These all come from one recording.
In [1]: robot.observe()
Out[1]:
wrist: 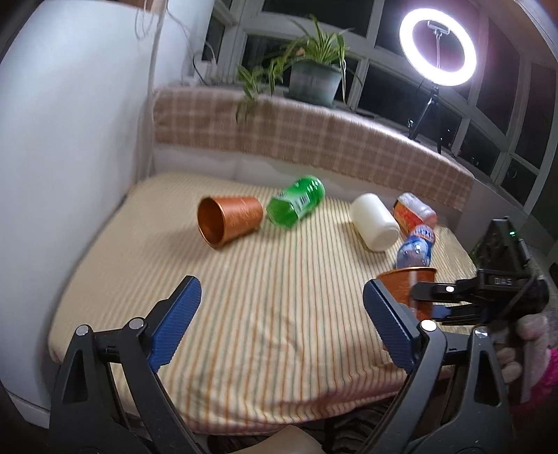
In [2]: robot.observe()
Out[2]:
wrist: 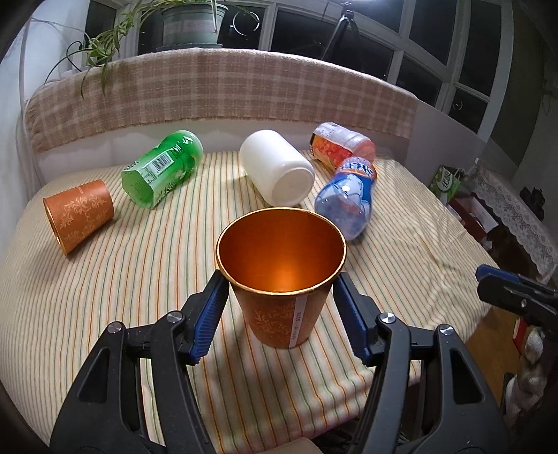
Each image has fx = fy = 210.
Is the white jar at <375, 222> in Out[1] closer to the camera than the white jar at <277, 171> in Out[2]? No.
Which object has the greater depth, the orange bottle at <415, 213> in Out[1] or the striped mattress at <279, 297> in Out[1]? The orange bottle.
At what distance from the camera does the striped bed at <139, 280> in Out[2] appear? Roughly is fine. About 166 millimetres.
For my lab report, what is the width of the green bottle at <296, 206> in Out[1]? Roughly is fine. About 60 millimetres.
